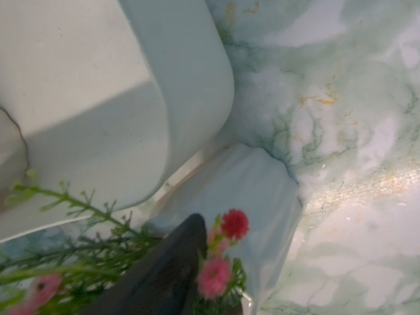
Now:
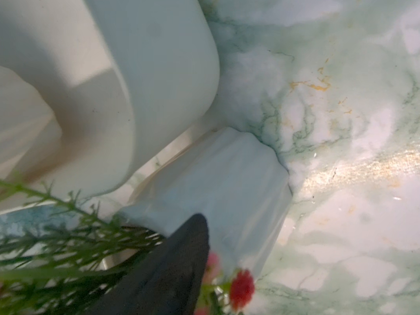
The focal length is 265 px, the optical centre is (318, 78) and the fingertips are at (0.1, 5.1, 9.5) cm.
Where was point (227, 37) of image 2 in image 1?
[241, 59]
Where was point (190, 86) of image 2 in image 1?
[211, 103]
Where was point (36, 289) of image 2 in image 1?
[84, 290]
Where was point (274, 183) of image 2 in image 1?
[285, 195]
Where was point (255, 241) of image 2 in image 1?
[271, 250]
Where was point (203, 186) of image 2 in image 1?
[223, 197]
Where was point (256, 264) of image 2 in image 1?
[272, 274]
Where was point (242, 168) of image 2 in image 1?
[256, 181]
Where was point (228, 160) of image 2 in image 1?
[244, 173]
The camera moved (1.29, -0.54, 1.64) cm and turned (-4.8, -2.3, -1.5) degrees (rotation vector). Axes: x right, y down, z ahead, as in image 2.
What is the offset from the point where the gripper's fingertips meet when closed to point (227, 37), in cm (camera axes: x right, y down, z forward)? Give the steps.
In image 1: (241, 59)
Lens distortion: small
With the camera's turn undone = (241, 59) rotated by (4.8, 2.3, 1.5) degrees = (253, 35)
Parallax in x = 253 - 227 = 26 px
Pixels from centre = 253 - 318 = -65 px
Depth = (focal length * move right - pixels from centre * move ahead) / parallax = (265 * 1.29 - (-65) * 1.64) / 26 = (341.85 - (-106.6)) / 26 = 448.45 / 26 = 17.2 cm
Right of the camera ≈ -5.9 cm
Down from the camera ≈ -2.5 cm
Offset = (right, down, depth) - fingertips = (-5.9, -2.5, 17.2) - (0.1, 5.1, 9.5) = (-6.0, -7.6, 7.7) cm
Is that point where the fingertips would close? no
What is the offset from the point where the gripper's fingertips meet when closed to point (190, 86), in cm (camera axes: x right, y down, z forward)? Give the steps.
In image 1: (211, 103)
Lens distortion: small
With the camera's turn undone = (211, 103) rotated by (4.8, 2.3, 1.5) degrees = (223, 78)
Parallax in x = 223 - 190 = 33 px
Pixels from centre = 223 - 318 = -95 px
Depth = (focal length * move right - pixels from centre * move ahead) / parallax = (265 * 1.29 - (-95) * 1.64) / 33 = (341.85 - (-155.8)) / 33 = 497.65 / 33 = 15.1 cm
Right of the camera = (x - centre x) * depth / focal length = (190 - 318) * 15.1 / 265 = -7.3 cm
Down from the camera = (y - centre y) * depth / focal length = (86 - 78) * 15.1 / 265 = 0.5 cm
Offset = (right, down, depth) - fingertips = (-7.3, 0.5, 15.1) - (0.1, 5.1, 9.5) = (-7.4, -4.6, 5.6) cm
Is that point where the fingertips would close? no
